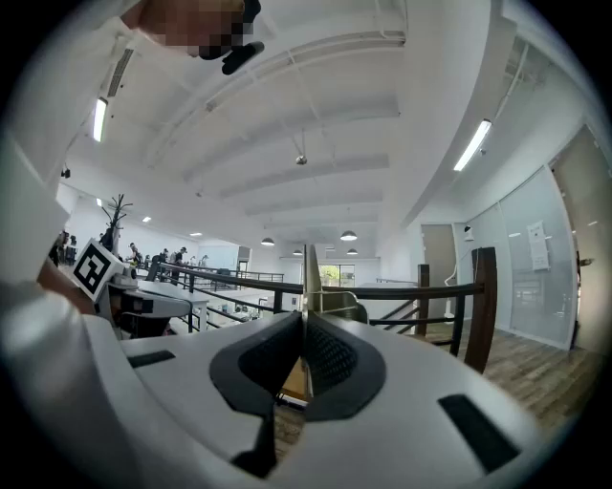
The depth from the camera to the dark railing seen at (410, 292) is 84.2 centimeters.
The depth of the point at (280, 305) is 118.2 centimeters.
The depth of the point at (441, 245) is 283.2 centimeters.
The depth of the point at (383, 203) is 450.8 centimeters.
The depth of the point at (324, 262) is 737.6 centimeters.
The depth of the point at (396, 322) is 86.6 centimeters.
